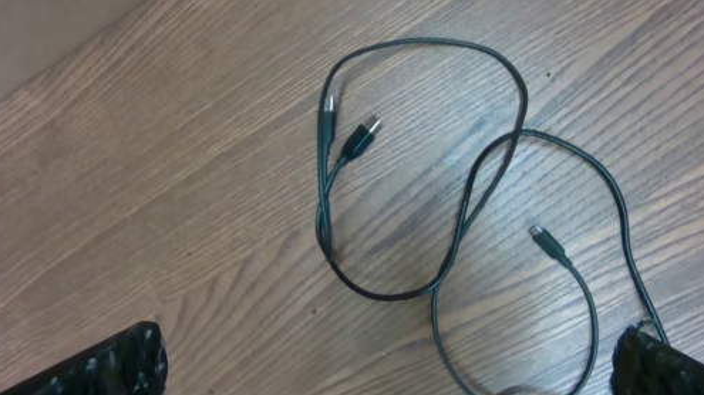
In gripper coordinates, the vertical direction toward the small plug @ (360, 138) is down.
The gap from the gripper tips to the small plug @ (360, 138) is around 29cm.
